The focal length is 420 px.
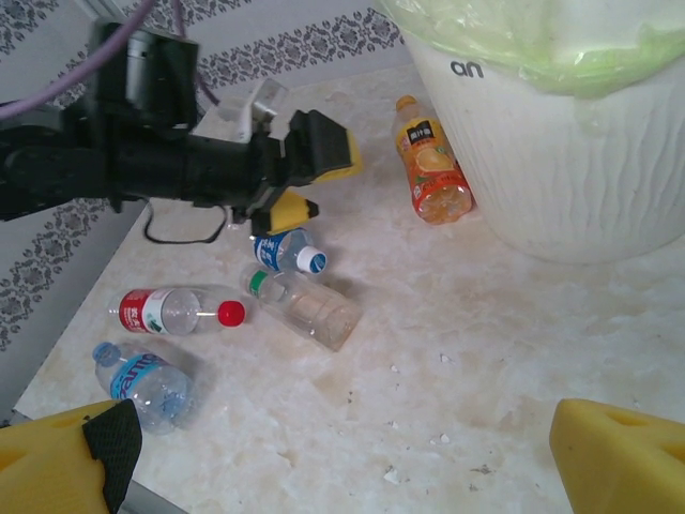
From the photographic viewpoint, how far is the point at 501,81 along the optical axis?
24.1 centimetres

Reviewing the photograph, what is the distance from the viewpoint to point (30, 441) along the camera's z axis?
7.1 centimetres

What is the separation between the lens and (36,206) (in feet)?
0.935

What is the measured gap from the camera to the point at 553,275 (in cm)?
40.0

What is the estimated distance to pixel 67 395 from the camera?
62.4 cm

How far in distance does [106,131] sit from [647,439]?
334mm

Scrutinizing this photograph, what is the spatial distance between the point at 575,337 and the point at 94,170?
40.2 cm

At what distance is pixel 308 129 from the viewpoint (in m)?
0.344

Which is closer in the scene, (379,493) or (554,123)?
(554,123)

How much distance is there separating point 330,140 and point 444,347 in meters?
0.222

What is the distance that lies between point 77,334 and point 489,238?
0.669 m

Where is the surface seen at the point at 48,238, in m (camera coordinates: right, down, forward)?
(-0.532, -0.042, 0.754)

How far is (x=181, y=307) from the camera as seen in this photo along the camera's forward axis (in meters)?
0.541

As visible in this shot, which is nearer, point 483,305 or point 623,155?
point 623,155

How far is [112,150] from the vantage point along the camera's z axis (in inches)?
11.82

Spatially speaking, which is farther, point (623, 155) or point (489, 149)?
point (489, 149)

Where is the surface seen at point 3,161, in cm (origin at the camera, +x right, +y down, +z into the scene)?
(-21.3, -6.3, 26.2)
